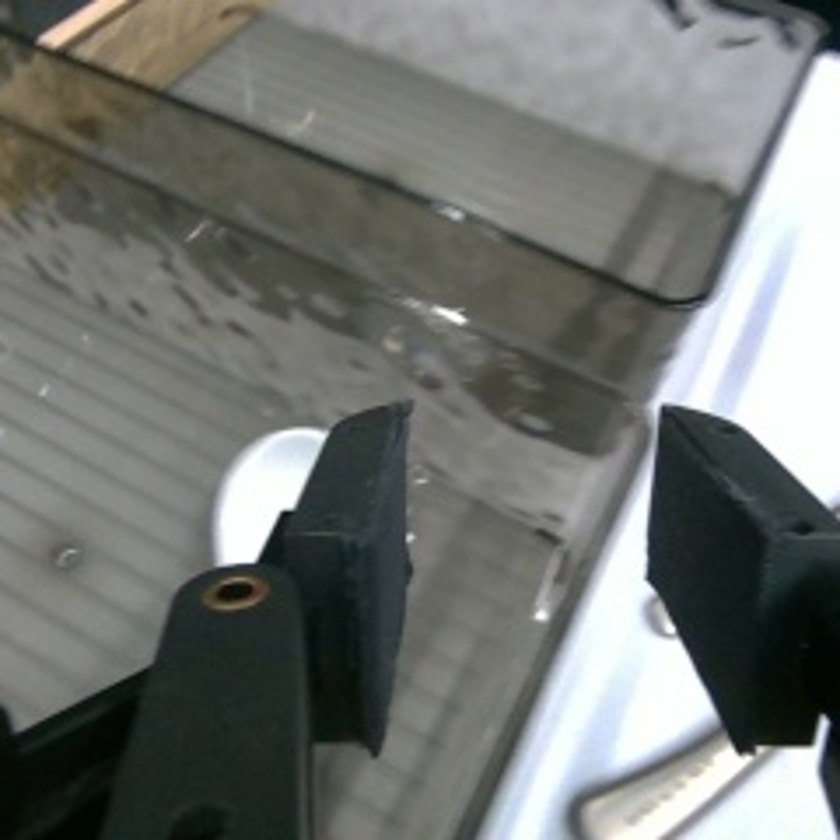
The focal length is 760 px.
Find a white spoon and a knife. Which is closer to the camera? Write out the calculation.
White spoon: at (267, 477), depth ≈ 21.4 cm
Knife: at (642, 806), depth ≈ 19.3 cm
Comparison: 19.3 < 21.4
Closer: knife
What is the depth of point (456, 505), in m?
0.234
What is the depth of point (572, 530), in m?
0.225
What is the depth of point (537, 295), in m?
0.200
